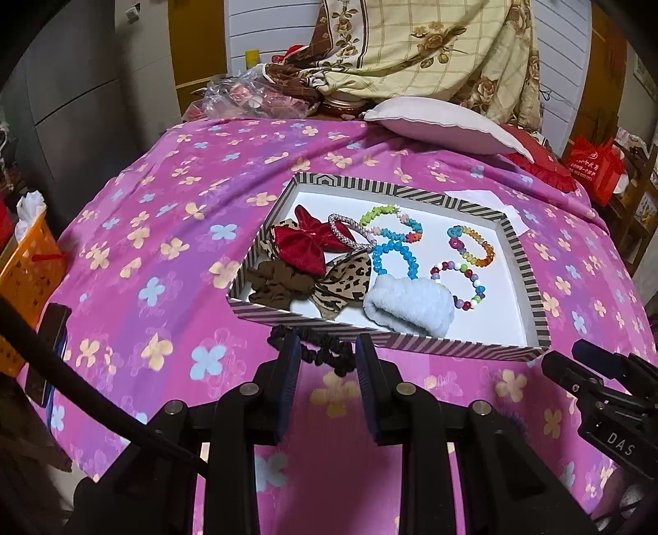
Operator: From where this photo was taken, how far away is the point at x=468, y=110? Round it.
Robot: Close to 45 cm.
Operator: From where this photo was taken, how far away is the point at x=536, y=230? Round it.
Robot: Close to 36 cm.
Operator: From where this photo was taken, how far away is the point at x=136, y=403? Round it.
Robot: Close to 17 cm.
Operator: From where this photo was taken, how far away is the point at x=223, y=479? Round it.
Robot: Close to 4 cm.
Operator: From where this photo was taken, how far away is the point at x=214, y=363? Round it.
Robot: Close to 21 cm.
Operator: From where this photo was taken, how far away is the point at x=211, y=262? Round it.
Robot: Close to 28 cm.
